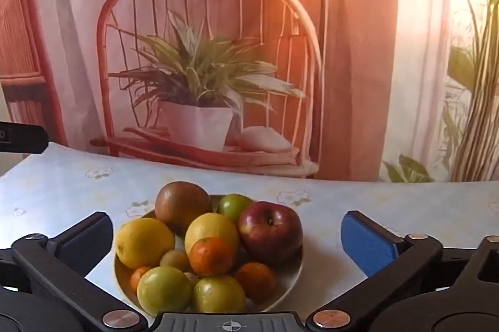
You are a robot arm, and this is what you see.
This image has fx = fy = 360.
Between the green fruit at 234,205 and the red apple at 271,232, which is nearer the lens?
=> The red apple
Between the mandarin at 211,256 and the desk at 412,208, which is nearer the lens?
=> The mandarin
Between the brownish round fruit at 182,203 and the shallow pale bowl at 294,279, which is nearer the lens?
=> The shallow pale bowl
